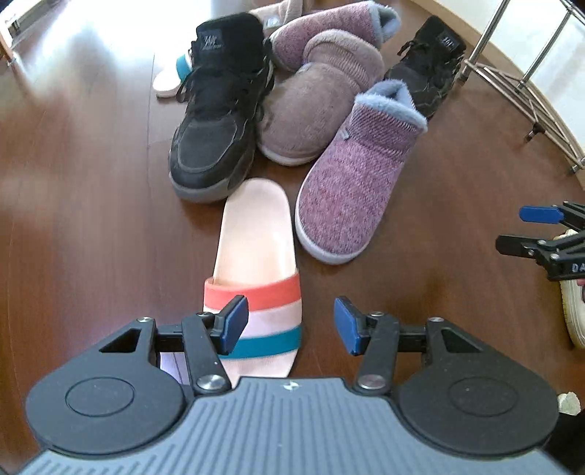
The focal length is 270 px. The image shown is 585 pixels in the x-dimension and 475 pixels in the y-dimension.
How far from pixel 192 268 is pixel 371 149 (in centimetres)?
23.0

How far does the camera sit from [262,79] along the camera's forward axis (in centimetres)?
27.8

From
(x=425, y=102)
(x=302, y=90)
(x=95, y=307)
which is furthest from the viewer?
(x=425, y=102)

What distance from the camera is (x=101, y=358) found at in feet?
0.193

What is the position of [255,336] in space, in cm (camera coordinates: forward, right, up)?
(22.7, -3.8, -8.5)

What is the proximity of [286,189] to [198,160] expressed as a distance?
4.50 inches

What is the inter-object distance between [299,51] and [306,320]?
0.370 metres

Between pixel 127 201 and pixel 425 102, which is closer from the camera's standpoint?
pixel 127 201

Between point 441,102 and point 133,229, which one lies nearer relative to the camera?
point 133,229

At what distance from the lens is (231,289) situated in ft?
0.733

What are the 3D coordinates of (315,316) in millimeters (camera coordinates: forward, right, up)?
(279, 18, -81)

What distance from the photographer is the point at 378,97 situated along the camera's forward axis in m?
0.231

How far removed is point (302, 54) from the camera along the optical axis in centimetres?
33.6

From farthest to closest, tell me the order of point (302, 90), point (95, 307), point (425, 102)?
point (425, 102), point (302, 90), point (95, 307)

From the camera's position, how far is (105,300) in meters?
0.249

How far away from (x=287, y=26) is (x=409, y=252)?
38.3 cm

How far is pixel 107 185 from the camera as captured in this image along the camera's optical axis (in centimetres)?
30.1

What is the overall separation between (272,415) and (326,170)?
260 millimetres

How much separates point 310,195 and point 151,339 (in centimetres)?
23.1

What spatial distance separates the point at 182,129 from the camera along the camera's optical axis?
0.270 m

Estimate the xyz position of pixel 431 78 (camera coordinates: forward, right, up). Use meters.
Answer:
(0.386, 0.243, 0.295)

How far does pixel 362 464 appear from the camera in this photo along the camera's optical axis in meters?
0.036
